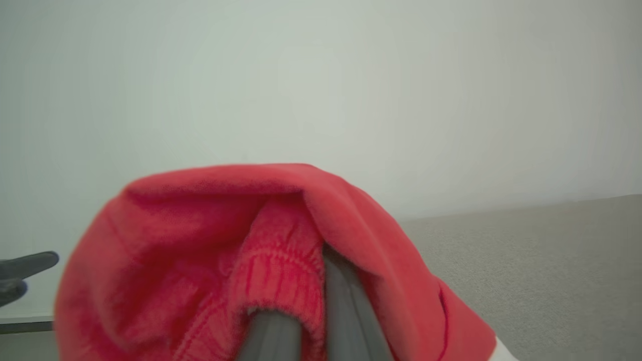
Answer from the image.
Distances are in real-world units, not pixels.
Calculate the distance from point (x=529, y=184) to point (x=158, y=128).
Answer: The 3D distance between point (x=529, y=184) and point (x=158, y=128) comes to 100.5 centimetres.
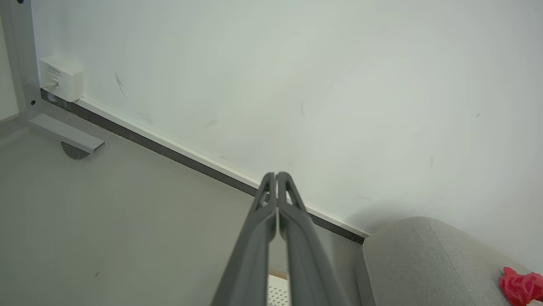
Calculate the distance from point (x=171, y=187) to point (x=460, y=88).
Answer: The 3D distance between point (x=171, y=187) and point (x=460, y=88) comes to 78.3 centimetres.
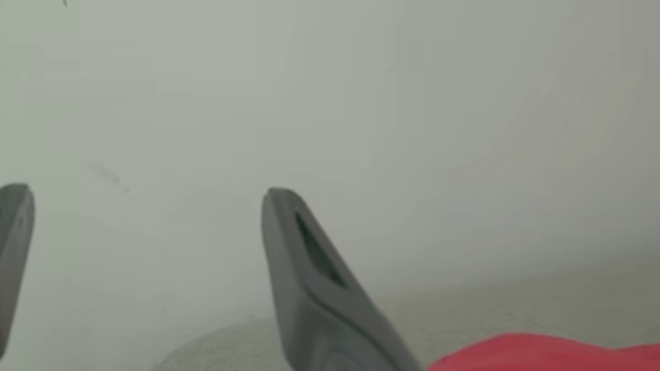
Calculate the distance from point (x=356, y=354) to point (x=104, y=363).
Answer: The 3D distance between point (x=356, y=354) and point (x=104, y=363) comes to 56.9 centimetres.
